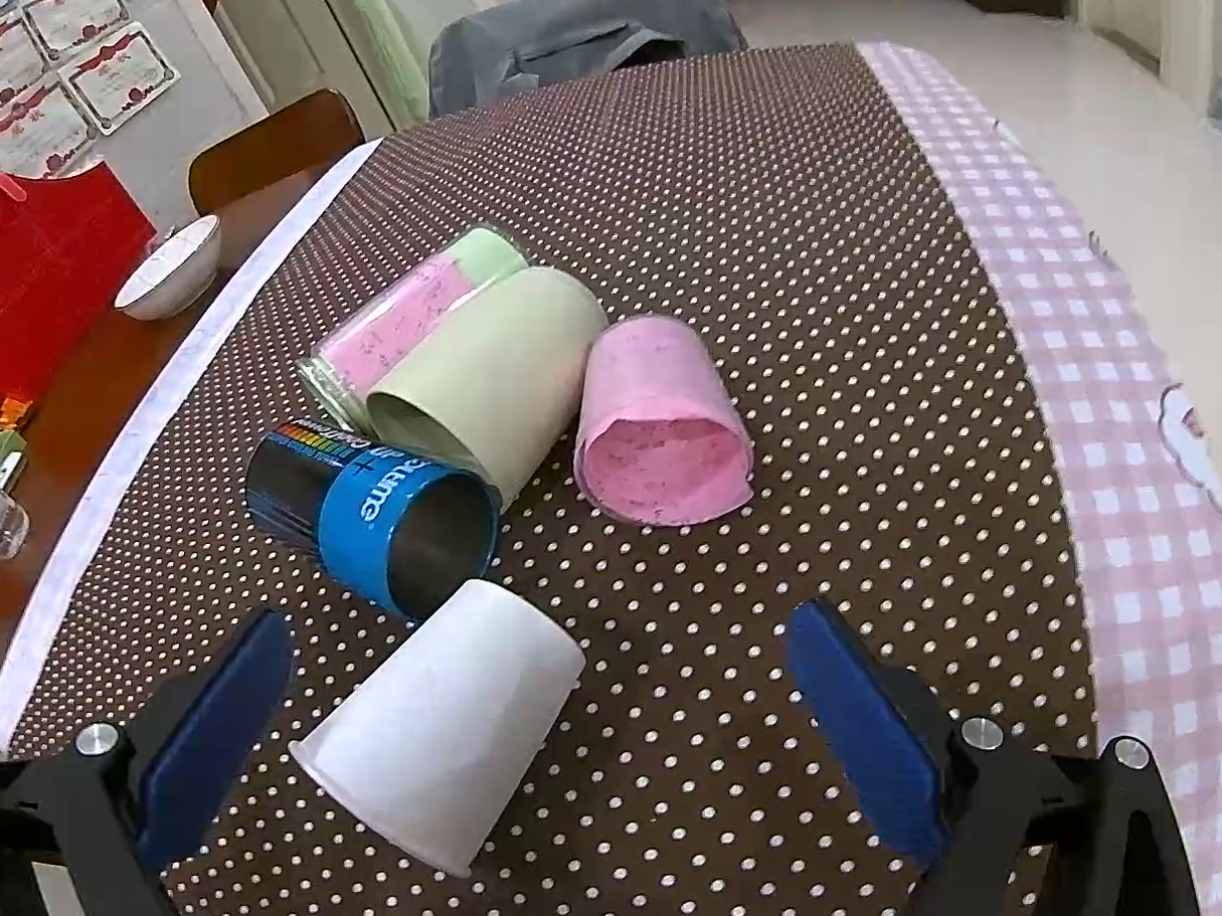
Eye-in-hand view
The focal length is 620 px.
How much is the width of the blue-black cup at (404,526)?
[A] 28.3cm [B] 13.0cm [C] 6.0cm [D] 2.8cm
[C]
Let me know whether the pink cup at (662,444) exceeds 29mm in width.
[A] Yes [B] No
[A]
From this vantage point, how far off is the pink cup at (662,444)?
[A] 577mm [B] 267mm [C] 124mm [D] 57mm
[B]
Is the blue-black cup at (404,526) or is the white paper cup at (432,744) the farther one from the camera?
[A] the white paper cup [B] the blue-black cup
[B]
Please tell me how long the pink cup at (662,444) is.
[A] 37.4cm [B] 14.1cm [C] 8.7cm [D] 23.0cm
[C]
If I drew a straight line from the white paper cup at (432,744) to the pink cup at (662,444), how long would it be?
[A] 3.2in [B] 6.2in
[B]
